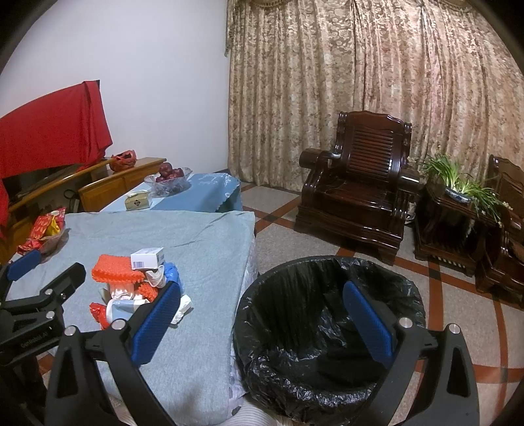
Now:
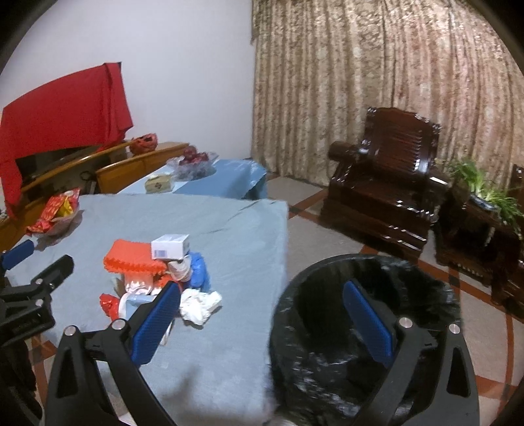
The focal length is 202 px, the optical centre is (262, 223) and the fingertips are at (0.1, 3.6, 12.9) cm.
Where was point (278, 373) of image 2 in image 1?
[239, 362]
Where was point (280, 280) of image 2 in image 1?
[243, 283]
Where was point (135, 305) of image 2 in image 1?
[121, 309]
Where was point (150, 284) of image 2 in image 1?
[132, 291]
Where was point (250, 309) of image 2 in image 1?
[216, 309]
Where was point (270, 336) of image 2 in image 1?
[232, 331]
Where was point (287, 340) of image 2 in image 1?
[244, 333]
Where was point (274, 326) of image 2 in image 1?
[235, 322]
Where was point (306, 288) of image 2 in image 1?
[266, 289]
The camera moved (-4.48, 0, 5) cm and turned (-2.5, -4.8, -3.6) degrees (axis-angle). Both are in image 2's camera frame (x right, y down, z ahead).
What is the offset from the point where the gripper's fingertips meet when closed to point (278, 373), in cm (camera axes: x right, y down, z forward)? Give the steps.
Match in image 1: (239, 362)
Lens distortion: too large to triangulate
Depth ≈ 20.0 cm
Right of the camera ≈ 2.1 cm
Down from the camera ≈ 18.7 cm
From the fingertips = (right, down, depth) − fingertips = (2.1, 18.7, 20.0) − (0.1, 3.6, 12.9) = (2.0, 15.1, 7.1) cm
Would the fingertips close on that exact spot? no
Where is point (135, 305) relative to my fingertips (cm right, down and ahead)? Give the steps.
Match in image 1: (121, 309)
Lens distortion: too large to triangulate
Depth ≈ 23.3 cm
Right of the camera ≈ -18.4 cm
Down from the camera ≈ 11.9 cm
From the fingertips = (right, down, depth) − fingertips = (-18.4, 11.9, 23.3) − (0.1, 3.6, 12.9) = (-18.5, 8.3, 10.4) cm
Would the fingertips close on that exact spot? no
